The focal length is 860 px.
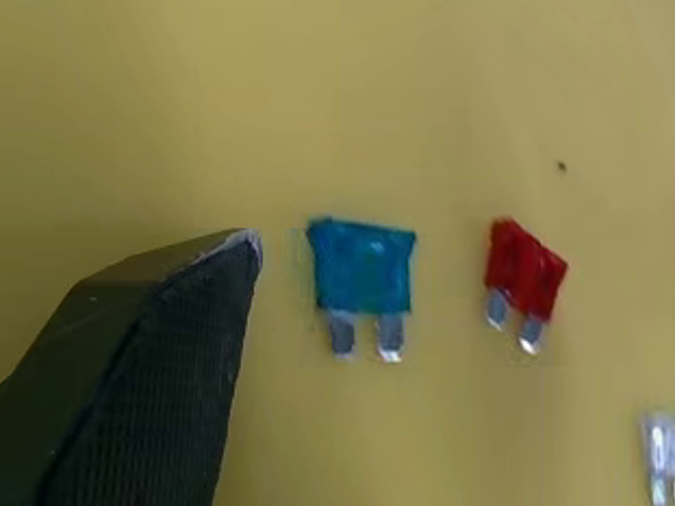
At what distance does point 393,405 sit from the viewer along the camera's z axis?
12.7 centimetres

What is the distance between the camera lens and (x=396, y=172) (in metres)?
0.140

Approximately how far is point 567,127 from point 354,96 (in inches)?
2.48

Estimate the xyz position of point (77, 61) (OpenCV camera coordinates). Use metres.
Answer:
(-0.031, -0.023, 0.108)

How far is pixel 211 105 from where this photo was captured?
0.390 ft

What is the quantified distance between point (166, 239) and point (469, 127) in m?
0.068

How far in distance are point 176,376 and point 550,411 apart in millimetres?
88

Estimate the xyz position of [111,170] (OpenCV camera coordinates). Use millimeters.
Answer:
(-27, -10, 107)

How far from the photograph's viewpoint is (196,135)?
0.381 feet

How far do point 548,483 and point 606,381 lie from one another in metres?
0.029

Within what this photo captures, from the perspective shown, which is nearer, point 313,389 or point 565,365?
point 313,389

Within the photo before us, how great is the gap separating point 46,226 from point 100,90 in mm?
19

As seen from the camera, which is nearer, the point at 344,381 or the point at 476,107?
the point at 344,381

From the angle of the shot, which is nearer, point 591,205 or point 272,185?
point 272,185

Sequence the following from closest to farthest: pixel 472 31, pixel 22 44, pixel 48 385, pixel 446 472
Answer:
pixel 48 385, pixel 22 44, pixel 446 472, pixel 472 31

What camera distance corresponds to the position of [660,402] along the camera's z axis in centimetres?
17.6

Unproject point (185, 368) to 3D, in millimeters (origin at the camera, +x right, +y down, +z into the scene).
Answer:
(-14, 11, 84)

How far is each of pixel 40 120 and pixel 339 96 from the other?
4.8 centimetres

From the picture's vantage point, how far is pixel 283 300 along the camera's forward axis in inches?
4.67

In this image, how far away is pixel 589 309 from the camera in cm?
16.7

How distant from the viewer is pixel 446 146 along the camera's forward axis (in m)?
0.150

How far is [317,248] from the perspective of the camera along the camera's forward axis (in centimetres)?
12.3

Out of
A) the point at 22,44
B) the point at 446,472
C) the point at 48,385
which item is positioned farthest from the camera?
the point at 446,472
